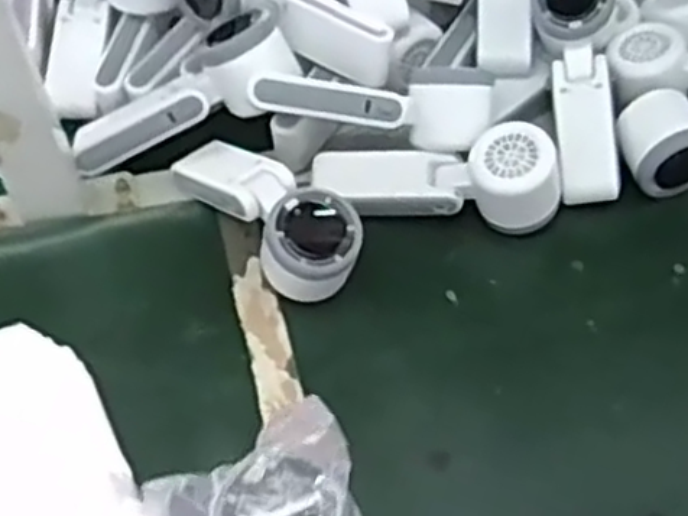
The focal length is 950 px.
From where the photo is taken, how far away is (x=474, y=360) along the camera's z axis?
23.42 inches

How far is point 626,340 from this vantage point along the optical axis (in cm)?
59.3

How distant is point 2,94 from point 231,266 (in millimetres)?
166

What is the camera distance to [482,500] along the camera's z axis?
53.0cm

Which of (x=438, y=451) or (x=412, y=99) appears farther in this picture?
(x=412, y=99)

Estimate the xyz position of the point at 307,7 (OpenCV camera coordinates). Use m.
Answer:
(-0.022, -0.168, 0.684)

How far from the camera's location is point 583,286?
0.624 meters

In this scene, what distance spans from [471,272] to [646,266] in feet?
0.394

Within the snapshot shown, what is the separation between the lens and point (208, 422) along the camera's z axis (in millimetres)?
566

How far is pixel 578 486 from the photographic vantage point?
0.531m

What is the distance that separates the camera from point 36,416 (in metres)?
0.545

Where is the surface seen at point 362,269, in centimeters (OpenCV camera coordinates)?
(1.4, 0.9, 63.4)

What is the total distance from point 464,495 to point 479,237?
192 millimetres

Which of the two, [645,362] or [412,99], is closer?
[645,362]

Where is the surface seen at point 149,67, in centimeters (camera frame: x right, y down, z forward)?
(-13.5, -13.2, 72.0)

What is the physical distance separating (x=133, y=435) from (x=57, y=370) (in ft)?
0.187

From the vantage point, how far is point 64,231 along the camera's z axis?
0.661 m

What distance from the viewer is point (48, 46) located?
75.8cm

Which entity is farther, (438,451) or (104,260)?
(104,260)

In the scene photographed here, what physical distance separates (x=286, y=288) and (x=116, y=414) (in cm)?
12.9

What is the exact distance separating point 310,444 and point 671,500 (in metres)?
0.242
